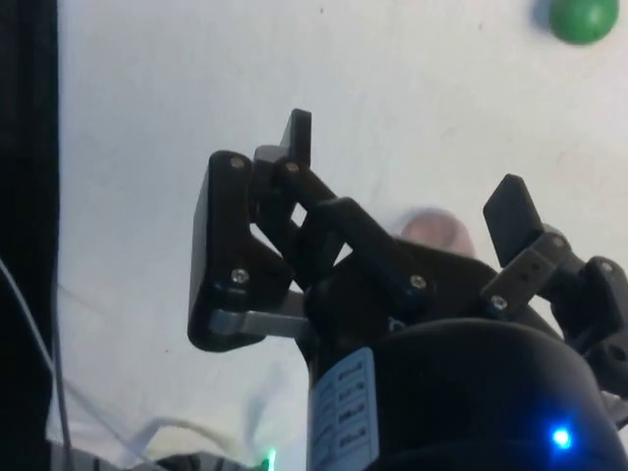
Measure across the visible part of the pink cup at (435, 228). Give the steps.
Actual size ~ 5.7 cm
Endpoints: (408, 221), (469, 237)
Size in the image = sqrt((469 - 408)**2 + (237 - 221)**2) = 63 px
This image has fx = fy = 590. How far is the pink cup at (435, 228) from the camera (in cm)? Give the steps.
Distance = focal length * actual size / size in the image = 590 * 5.7 / 63 = 53.4 cm
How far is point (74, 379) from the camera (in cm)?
69.5
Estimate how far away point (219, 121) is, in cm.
48.2
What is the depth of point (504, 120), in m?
0.47
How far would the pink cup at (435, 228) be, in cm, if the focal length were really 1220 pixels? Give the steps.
Distance = focal length * actual size / size in the image = 1220 * 5.7 / 63 = 110.4 cm
